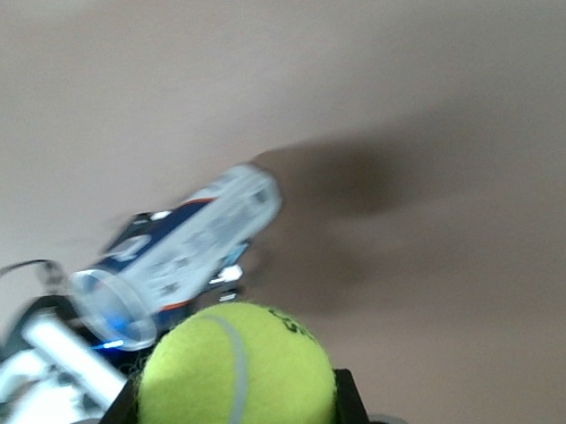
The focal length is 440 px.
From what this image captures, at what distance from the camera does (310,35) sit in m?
0.389

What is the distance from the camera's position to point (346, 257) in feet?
1.569

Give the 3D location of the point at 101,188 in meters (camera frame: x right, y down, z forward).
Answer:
(-0.258, -0.033, 0.615)

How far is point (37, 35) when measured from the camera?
21.25 inches

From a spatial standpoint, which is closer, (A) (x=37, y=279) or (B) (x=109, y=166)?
(B) (x=109, y=166)

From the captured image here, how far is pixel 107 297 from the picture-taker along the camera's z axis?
0.335 m

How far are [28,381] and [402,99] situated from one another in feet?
1.760

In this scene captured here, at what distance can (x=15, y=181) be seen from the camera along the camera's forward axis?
715 mm

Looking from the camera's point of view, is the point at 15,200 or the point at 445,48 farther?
the point at 15,200

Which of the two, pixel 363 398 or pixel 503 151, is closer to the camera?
pixel 503 151

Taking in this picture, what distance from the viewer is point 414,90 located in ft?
1.215

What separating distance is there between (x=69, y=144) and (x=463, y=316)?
0.544 meters

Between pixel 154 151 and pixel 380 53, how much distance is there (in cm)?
29.6

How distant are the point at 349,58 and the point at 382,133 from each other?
0.233ft

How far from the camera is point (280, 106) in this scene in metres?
0.433

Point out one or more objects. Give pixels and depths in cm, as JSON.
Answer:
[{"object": "ball", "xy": [236, 399], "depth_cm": 10.9}]

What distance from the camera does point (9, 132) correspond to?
2.156ft

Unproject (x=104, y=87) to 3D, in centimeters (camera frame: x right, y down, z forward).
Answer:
(-21.5, -15.0, 52.8)
